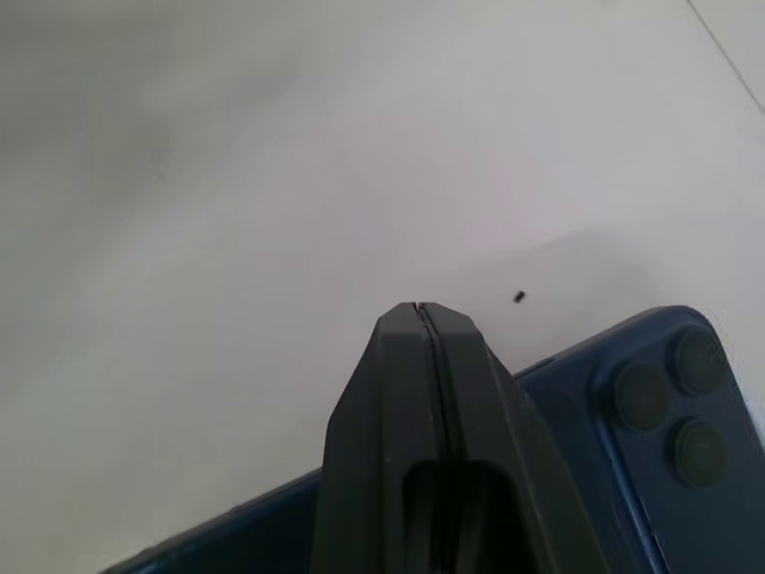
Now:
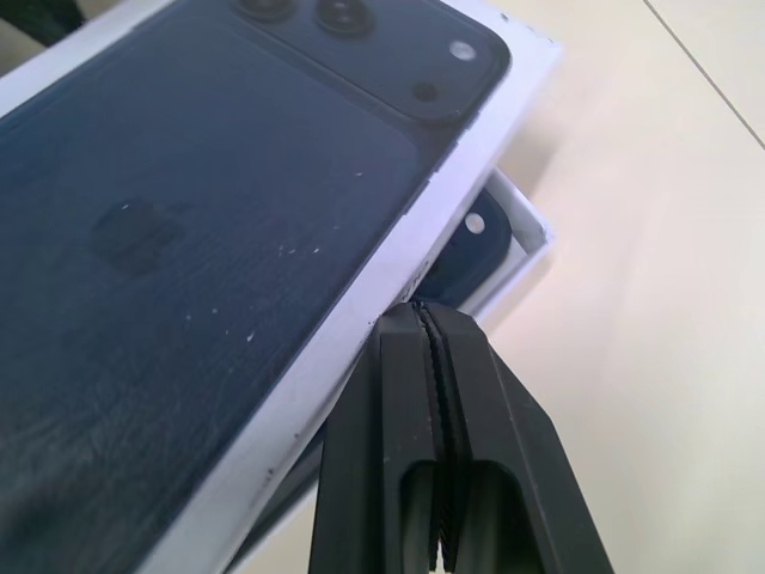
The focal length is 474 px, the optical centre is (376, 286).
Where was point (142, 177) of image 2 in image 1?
out of view
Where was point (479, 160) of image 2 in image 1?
out of view
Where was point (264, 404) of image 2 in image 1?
out of view
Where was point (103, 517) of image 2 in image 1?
out of view
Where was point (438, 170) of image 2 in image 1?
out of view
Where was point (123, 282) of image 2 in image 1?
out of view
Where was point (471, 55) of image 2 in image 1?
out of view
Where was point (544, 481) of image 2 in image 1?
on the gripper
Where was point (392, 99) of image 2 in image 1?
out of view
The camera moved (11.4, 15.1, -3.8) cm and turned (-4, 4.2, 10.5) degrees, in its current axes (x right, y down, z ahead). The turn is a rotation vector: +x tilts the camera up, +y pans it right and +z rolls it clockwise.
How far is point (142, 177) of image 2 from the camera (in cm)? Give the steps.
In image 1: out of view, so can't triangulate
Depth by eye: about 9.7 cm
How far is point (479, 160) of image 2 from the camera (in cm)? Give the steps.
In image 1: out of view, so can't triangulate
Depth by eye: about 11.0 cm
